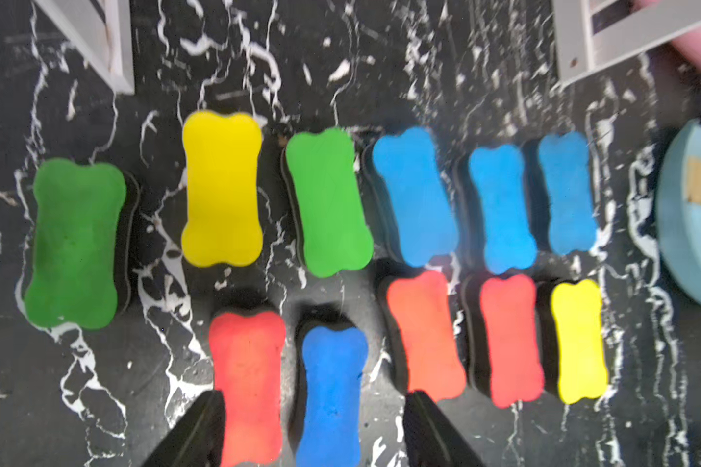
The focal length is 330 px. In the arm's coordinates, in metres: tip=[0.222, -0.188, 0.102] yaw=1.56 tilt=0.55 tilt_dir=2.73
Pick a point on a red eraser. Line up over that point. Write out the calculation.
Red eraser: at (246, 338)
Spot straight below the gripper: (282, 333)
Gap right in the picture ~ -0.018 m
Gap up in the picture ~ -0.001 m
Picture right, in the arm's axes = (cos(yaw), sin(yaw)) = (cos(1.56), sin(1.56)) = (0.011, 1.000)
Picture up, in the arm's axes = (-sin(yaw), cos(yaw)) = (-1.000, 0.011)
Move = gap right * picture right + gap up * picture up = -0.018 * (0.011, 1.000) + (-0.001) * (-1.000, 0.011) = (0.001, -0.018) m
Target = tip + move = (0.222, -0.188) + (0.001, -0.018) = (0.223, -0.206) m
Distance to move = sqrt(0.001**2 + (-0.018)**2) = 0.018 m
Already lined up (within 0.02 m)? 0.018 < 0.02, so yes
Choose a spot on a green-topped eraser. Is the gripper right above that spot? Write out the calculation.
Green-topped eraser: at (318, 159)
Spot straight below the gripper: (282, 333)
Gap right in the picture ~ 0.018 m
Gap up in the picture ~ 0.084 m
Picture right, in the arm's axes = (cos(yaw), sin(yaw)) = (cos(1.56), sin(1.56)) = (0.011, 1.000)
Picture up, in the arm's axes = (-sin(yaw), cos(yaw)) = (-1.000, 0.011)
Move = gap right * picture right + gap up * picture up = 0.018 * (0.011, 1.000) + 0.084 * (-1.000, 0.011) = (-0.084, 0.019) m
Target = tip + move = (0.222, -0.188) + (-0.084, 0.019) = (0.138, -0.169) m
Distance to move = sqrt((-0.084)**2 + 0.019**2) = 0.086 m
Lined up (within 0.02 m)? 0.086 >= 0.02, so no
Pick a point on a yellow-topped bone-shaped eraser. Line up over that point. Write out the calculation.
Yellow-topped bone-shaped eraser: at (220, 140)
Spot straight below the gripper: (282, 333)
Gap right in the picture ~ -0.031 m
Gap up in the picture ~ 0.091 m
Picture right, in the arm's axes = (cos(yaw), sin(yaw)) = (cos(1.56), sin(1.56)) = (0.011, 1.000)
Picture up, in the arm's axes = (-sin(yaw), cos(yaw)) = (-1.000, 0.011)
Move = gap right * picture right + gap up * picture up = -0.031 * (0.011, 1.000) + 0.091 * (-1.000, 0.011) = (-0.091, -0.030) m
Target = tip + move = (0.222, -0.188) + (-0.091, -0.030) = (0.131, -0.218) m
Distance to move = sqrt((-0.091)**2 + (-0.030)**2) = 0.096 m
Already lined up (within 0.02 m)? 0.096 >= 0.02, so no
